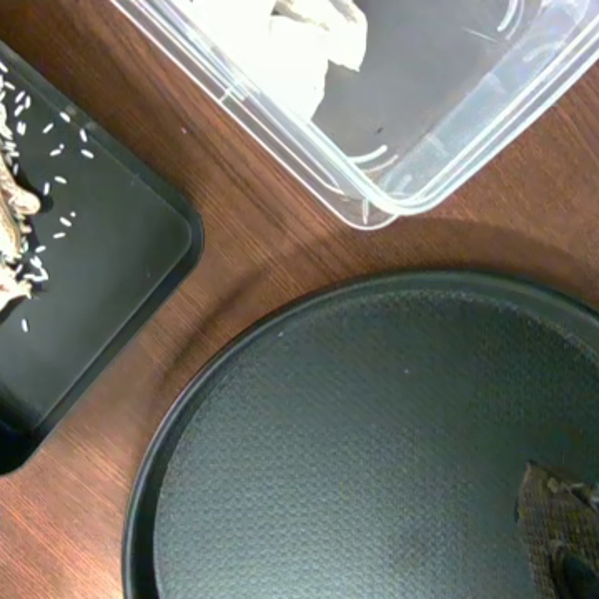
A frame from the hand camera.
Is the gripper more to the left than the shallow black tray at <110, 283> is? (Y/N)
N.

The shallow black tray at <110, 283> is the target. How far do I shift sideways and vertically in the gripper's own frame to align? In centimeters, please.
It's 8.8 centimeters to the left and 5.7 centimeters down.

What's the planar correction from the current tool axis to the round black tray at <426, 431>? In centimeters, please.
The sideways and vertical offset from the gripper's axis to the round black tray at <426, 431> is 10.2 centimeters to the right and 14.7 centimeters down.

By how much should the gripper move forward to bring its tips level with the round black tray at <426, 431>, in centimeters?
Looks like 19.4 centimeters.

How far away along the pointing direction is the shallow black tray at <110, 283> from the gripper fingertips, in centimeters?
Around 21.6 centimeters forward.

